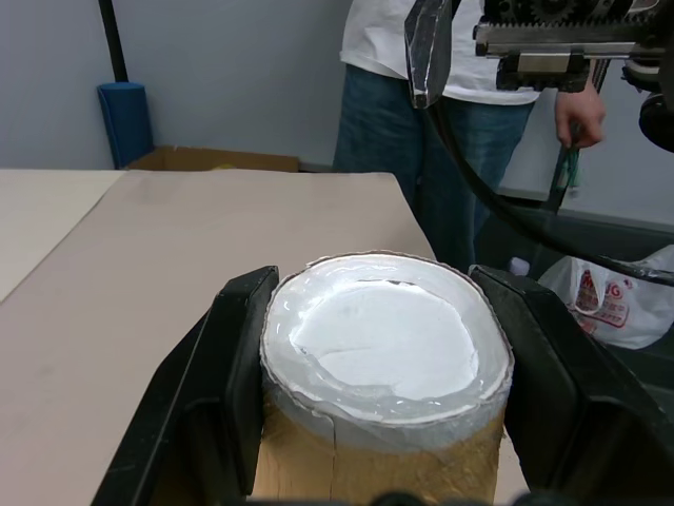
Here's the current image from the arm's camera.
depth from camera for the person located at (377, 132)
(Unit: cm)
Around 76.0 centimetres.
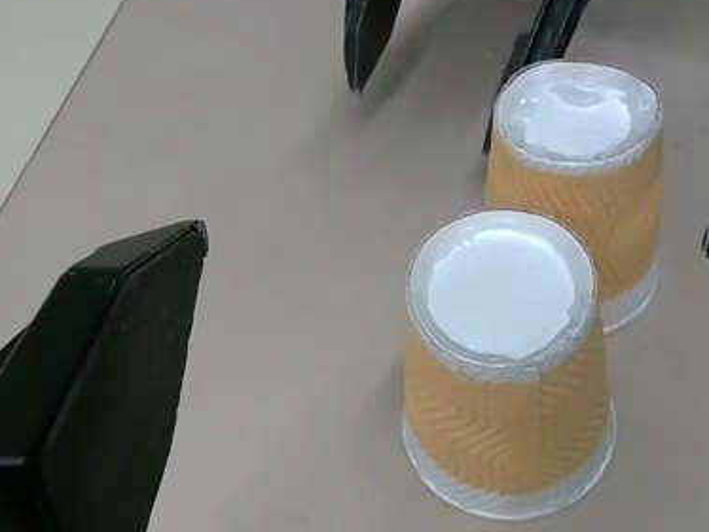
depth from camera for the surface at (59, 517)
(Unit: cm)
Around 6.4 centimetres.
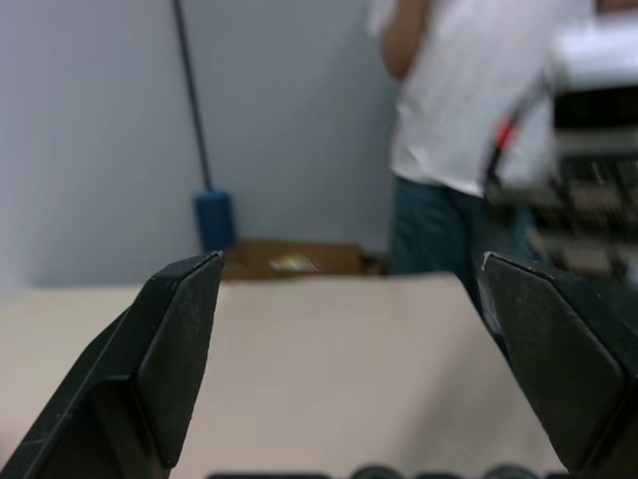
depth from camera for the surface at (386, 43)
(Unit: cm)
Around 81.9 centimetres.
